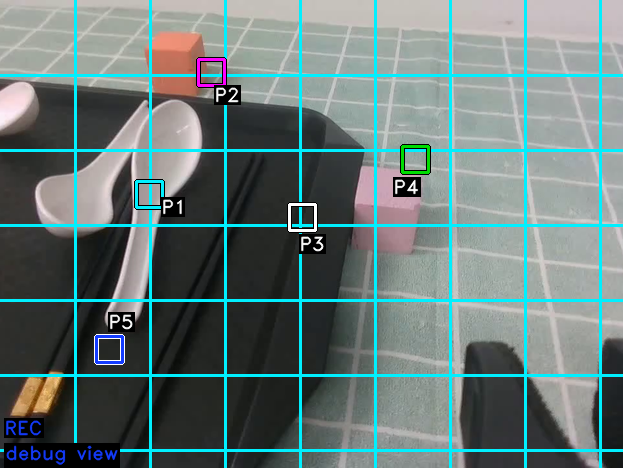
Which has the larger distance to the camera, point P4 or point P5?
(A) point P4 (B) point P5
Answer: A
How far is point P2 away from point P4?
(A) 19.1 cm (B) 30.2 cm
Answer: A
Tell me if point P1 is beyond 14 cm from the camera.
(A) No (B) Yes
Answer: B
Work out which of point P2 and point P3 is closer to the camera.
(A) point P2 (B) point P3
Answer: B
